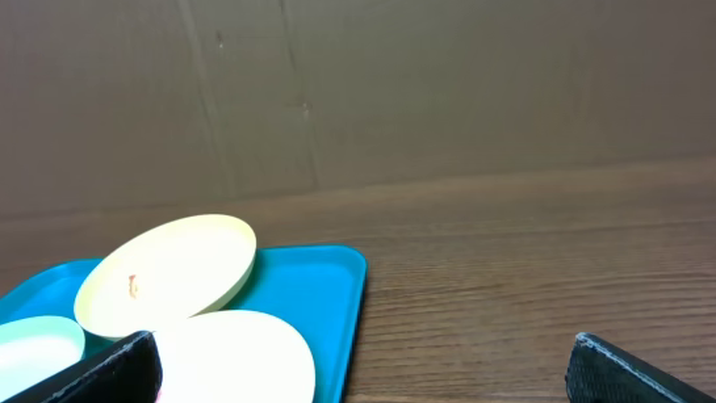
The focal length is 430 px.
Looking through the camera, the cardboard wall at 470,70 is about 54.2cm away.
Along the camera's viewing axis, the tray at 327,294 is 41.3cm out.
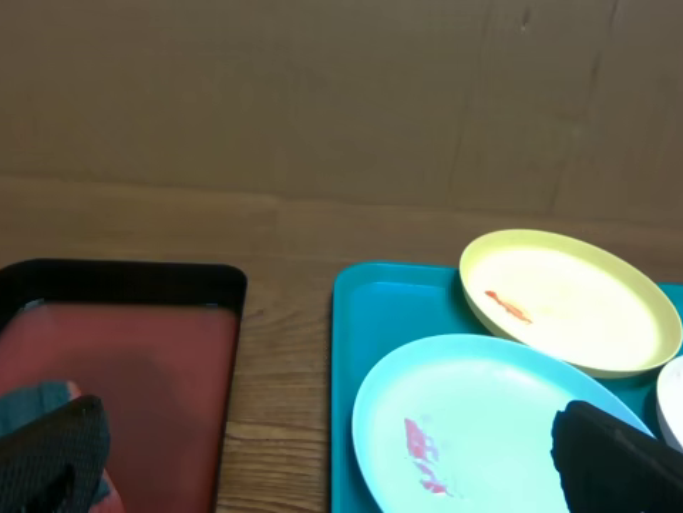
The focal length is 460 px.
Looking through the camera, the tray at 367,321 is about 39.1cm away.
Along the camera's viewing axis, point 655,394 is 31.6cm out.
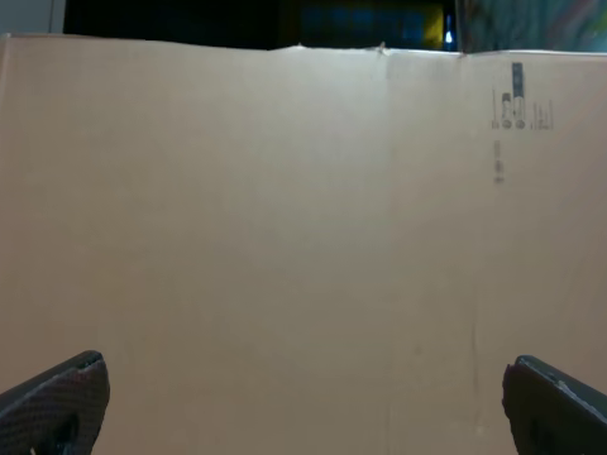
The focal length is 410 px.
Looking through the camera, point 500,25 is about 220.8cm away.
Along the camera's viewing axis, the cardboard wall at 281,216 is 66.0cm out.
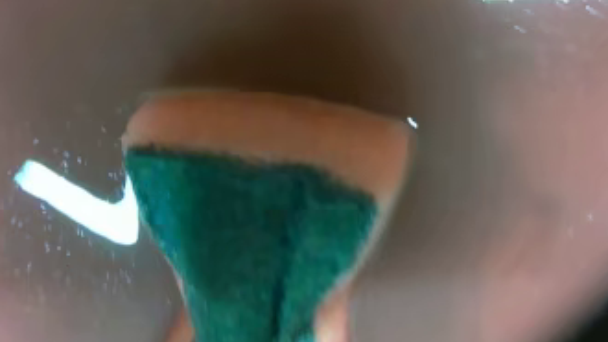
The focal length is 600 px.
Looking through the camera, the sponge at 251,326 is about 10.5cm away.
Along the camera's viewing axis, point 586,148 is 12.4cm out.
